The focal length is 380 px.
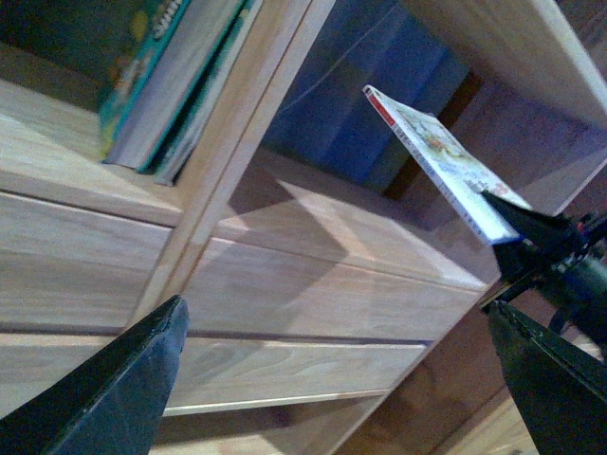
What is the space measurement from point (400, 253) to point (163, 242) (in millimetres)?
372

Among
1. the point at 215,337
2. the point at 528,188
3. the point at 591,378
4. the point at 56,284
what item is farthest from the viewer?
the point at 528,188

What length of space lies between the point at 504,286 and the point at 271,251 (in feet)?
0.77

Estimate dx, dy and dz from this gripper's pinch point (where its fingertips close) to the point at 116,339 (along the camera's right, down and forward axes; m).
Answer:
(-0.048, 0.001, -0.023)

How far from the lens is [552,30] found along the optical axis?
0.40 m

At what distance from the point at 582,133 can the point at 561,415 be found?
0.73 m

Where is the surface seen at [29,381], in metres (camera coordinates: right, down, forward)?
(-0.276, 0.150, 0.378)

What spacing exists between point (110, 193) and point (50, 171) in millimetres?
44

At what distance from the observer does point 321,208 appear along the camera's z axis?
0.57 metres

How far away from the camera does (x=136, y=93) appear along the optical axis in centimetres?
32.0

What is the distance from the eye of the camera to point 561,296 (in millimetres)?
331

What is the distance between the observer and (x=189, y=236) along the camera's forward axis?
0.36m

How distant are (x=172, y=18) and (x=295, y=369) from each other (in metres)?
0.49

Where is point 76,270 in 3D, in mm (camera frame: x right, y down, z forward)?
(-197, 33, 327)

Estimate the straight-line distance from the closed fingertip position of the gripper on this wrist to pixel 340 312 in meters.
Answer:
0.46

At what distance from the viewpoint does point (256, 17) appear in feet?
1.00

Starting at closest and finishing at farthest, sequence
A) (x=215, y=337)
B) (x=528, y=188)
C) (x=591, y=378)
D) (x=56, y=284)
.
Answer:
(x=591, y=378), (x=56, y=284), (x=215, y=337), (x=528, y=188)

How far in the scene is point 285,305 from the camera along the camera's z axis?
485mm

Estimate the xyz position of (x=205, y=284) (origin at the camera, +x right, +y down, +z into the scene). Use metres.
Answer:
(-0.104, 0.055, 0.403)

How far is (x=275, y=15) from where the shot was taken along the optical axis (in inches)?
11.49

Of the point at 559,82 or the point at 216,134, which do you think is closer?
the point at 216,134

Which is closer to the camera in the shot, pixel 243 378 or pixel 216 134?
pixel 216 134

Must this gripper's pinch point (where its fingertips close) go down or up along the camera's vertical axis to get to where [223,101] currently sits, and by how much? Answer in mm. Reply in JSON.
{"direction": "up", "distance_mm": 135}

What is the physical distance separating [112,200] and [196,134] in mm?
94

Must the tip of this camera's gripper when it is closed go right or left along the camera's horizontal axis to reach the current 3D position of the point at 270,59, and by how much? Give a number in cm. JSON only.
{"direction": "left", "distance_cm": 3.5}

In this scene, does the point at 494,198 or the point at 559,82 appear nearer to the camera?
the point at 494,198

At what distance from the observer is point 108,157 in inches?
13.28
